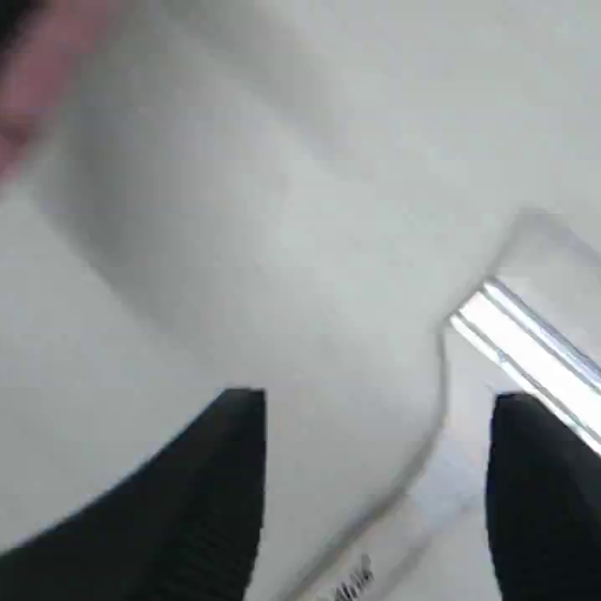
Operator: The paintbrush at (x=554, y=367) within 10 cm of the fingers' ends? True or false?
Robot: False
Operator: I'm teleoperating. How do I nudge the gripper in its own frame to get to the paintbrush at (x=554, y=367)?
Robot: 7.8 cm right, then 8.2 cm down, then 18.1 cm forward
